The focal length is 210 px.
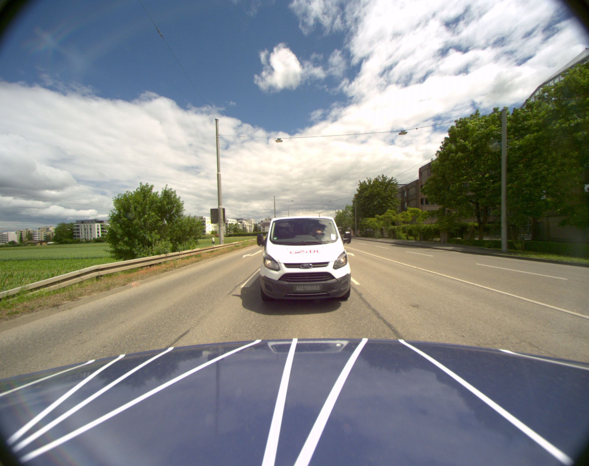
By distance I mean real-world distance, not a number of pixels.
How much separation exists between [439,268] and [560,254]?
1265 centimetres

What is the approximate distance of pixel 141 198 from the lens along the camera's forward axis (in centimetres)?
811

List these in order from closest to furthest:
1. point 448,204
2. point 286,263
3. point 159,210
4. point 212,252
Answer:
point 286,263 → point 159,210 → point 212,252 → point 448,204

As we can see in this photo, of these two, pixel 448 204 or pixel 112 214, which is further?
pixel 448 204

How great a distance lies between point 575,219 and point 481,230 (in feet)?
35.2

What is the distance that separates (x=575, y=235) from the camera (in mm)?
19952

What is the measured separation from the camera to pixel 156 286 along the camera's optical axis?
671cm

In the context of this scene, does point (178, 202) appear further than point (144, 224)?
Yes

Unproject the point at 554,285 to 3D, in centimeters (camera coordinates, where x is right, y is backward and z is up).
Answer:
(751, -600, -144)

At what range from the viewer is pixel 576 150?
12.6 metres

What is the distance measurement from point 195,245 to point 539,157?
2237cm

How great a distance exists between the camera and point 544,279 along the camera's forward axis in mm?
6687

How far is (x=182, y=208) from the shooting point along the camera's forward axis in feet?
32.6

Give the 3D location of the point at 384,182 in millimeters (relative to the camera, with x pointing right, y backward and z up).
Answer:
(20698, -48063, 12149)

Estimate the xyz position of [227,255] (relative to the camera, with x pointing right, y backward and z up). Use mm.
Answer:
(-4657, -14144, -1381)

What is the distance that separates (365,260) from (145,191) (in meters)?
10.8

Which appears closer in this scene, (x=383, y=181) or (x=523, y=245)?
(x=523, y=245)

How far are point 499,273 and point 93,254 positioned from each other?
44068mm

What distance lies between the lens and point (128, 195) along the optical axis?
7.78m

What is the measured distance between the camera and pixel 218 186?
16686mm

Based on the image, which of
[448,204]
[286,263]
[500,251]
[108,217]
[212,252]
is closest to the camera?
[286,263]

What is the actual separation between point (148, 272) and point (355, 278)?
24.9ft

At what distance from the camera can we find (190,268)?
943 centimetres
